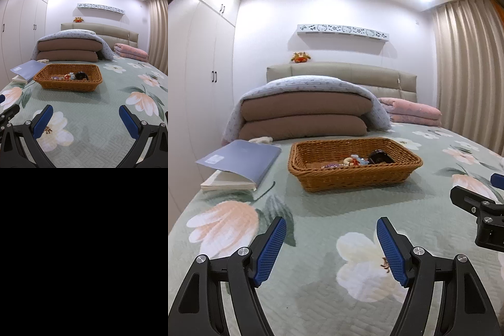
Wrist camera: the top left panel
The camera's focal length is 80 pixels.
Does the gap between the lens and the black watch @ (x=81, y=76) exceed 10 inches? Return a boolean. True
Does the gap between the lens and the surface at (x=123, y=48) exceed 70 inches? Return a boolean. False
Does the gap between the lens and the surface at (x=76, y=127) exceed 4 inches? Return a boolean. True
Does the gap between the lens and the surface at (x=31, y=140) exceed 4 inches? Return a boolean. False
